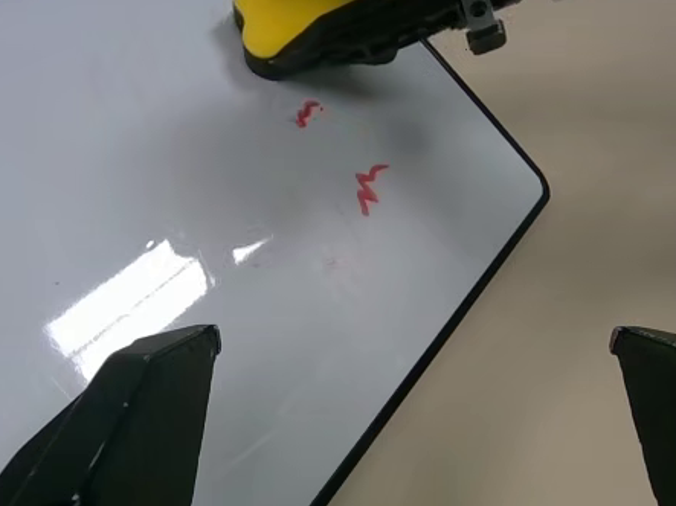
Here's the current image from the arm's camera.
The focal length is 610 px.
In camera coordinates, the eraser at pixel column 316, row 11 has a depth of 23cm.
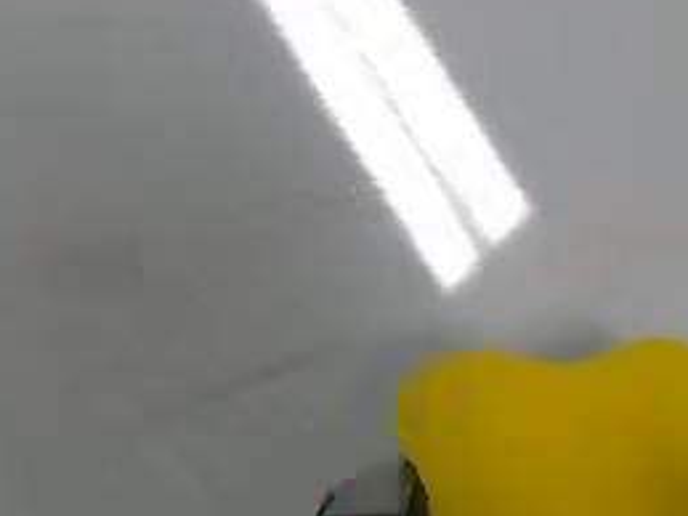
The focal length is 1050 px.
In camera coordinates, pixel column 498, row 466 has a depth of 9cm.
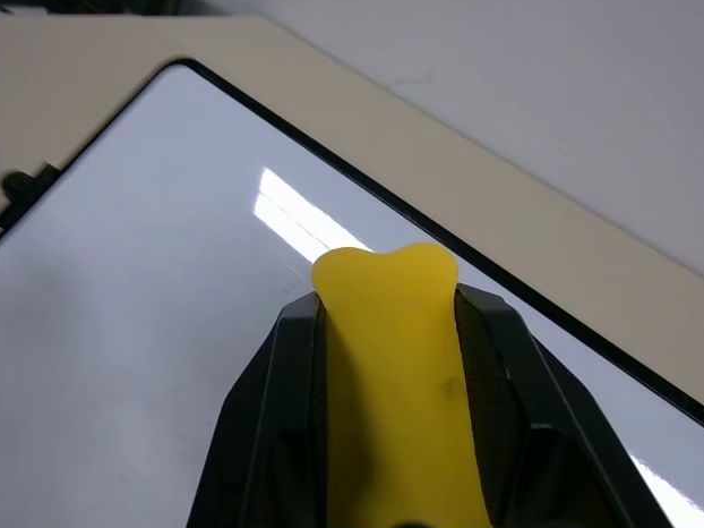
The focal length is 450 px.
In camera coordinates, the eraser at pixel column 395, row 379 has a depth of 9cm.
